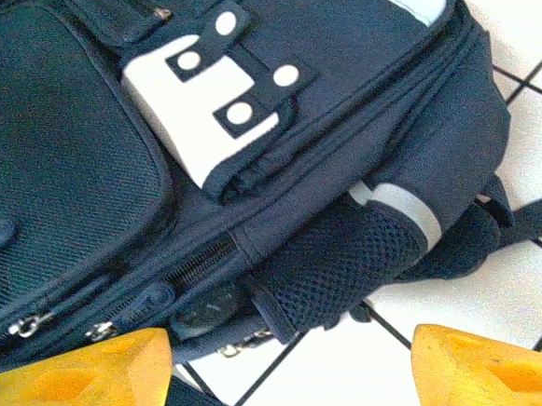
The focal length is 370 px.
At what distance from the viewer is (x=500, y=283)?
212 mm

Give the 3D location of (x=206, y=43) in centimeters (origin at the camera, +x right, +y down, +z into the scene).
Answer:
(-4.0, -10.0, 23.3)

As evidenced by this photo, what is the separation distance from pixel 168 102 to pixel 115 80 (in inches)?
1.82

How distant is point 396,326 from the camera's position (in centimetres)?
21.2

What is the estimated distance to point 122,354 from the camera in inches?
2.97

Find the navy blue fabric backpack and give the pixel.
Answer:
(66, 169)

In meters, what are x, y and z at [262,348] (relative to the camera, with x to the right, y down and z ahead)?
(-0.005, 0.088, 0.219)

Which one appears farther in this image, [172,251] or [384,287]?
[384,287]

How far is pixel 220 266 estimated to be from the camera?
0.549 ft

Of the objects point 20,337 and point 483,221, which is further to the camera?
point 483,221

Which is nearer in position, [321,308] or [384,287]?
[321,308]

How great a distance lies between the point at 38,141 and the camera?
21.3cm

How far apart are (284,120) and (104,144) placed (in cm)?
10.0

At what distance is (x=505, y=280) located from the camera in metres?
0.212

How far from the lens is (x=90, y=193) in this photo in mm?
188

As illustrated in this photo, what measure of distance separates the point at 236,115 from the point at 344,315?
0.133 metres

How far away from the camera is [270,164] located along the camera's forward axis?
0.178 metres

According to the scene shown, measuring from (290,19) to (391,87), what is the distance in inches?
3.07
